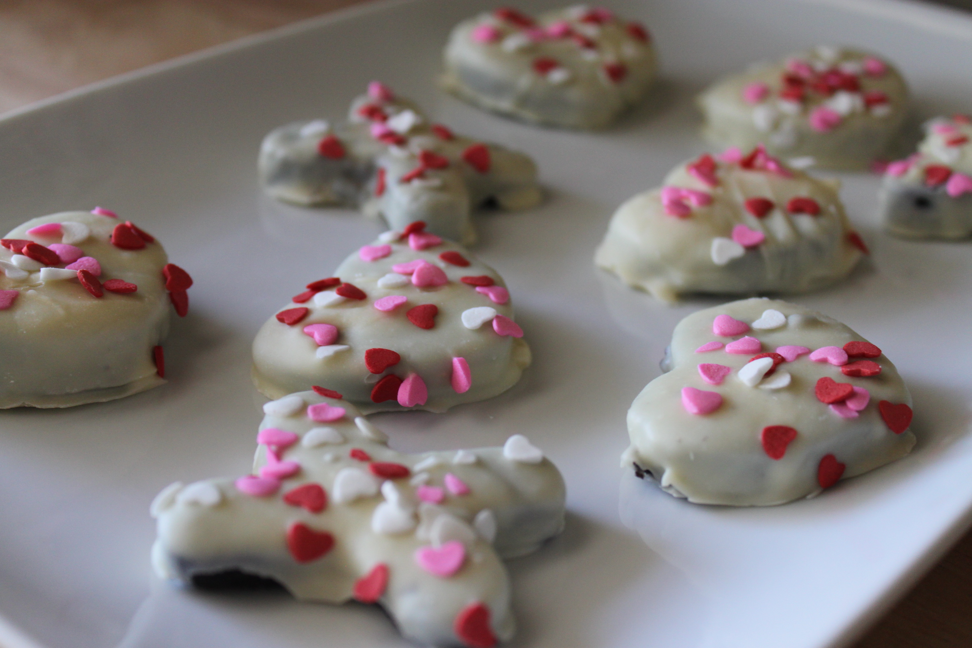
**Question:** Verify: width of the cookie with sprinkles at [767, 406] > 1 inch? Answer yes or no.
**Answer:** Yes.

